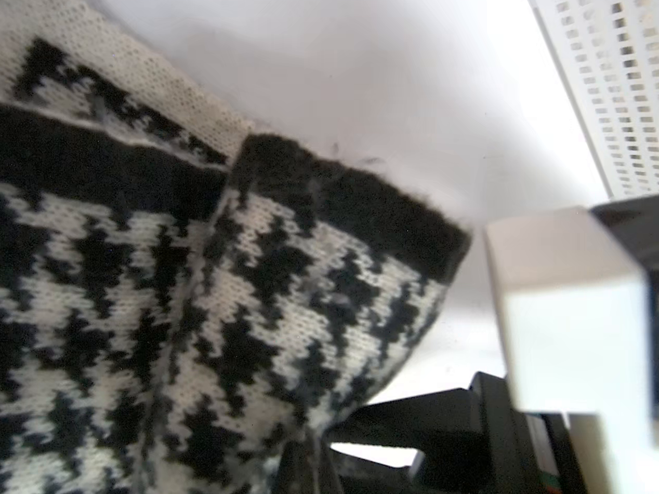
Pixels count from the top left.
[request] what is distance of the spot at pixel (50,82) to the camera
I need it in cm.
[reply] It's 10.2 centimeters away.
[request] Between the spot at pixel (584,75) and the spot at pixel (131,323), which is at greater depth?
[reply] Farther: the spot at pixel (584,75)
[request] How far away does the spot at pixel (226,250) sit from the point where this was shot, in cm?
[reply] Looks like 9.0 centimeters.
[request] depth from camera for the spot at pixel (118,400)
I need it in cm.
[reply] It's 10.3 centimeters away.
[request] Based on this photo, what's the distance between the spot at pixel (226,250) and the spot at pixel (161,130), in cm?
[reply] Close to 6.2 centimeters.
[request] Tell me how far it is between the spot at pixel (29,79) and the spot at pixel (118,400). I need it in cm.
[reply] Best guess: 9.5 centimeters.
